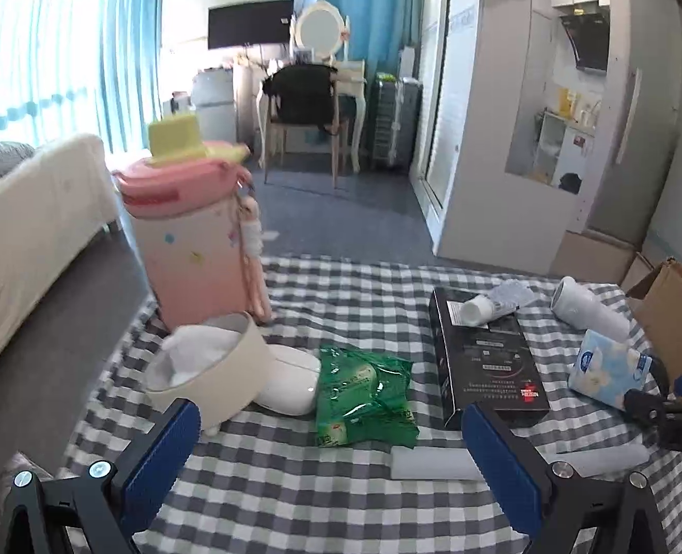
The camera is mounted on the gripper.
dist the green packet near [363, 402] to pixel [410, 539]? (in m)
0.087
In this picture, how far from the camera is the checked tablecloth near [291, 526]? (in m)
0.130
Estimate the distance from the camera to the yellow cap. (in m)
0.165
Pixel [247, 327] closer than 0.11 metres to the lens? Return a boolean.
False
